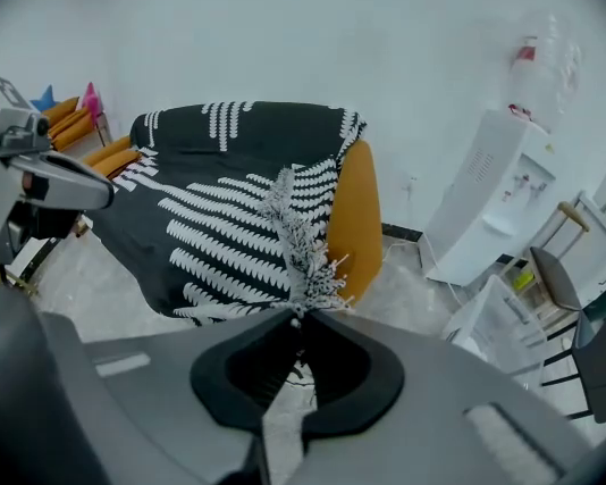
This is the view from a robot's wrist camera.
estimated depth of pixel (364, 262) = 0.253m
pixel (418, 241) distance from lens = 0.959m
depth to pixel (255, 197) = 0.544m
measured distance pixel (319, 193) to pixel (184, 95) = 0.988m
